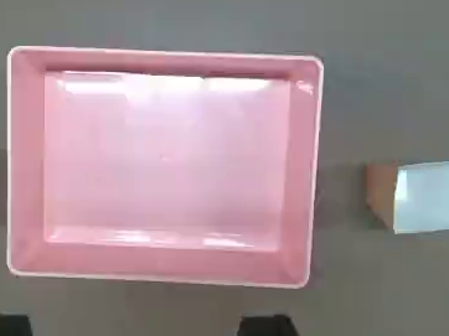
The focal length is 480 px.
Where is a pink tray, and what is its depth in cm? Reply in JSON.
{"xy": [163, 166], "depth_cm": 59.3}
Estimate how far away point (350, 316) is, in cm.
60.9
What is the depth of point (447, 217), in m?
0.479
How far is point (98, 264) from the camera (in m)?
0.536
